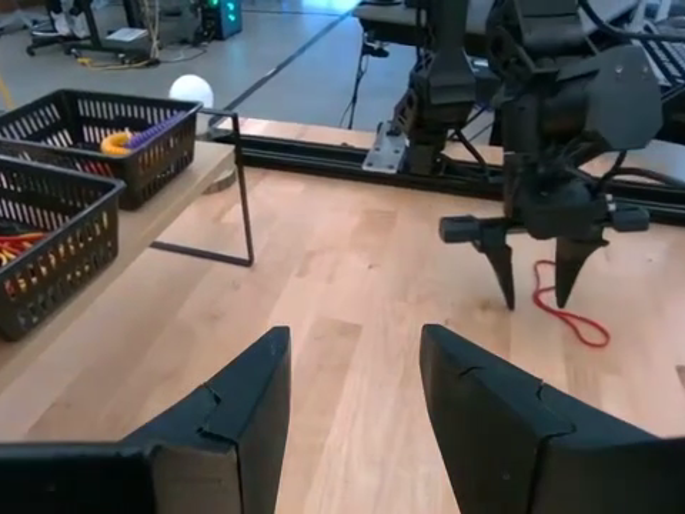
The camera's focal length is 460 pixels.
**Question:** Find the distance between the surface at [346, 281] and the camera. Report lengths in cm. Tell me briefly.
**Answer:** Maybe 52.3cm.

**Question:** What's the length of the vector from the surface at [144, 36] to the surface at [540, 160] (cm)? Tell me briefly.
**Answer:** roughly 455.3cm

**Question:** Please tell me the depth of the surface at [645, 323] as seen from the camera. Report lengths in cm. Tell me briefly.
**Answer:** 49.1cm or so.

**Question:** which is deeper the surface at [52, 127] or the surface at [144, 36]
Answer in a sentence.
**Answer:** The farther one is the surface at [144, 36].

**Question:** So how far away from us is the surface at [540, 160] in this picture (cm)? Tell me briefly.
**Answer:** Roughly 41.2cm.

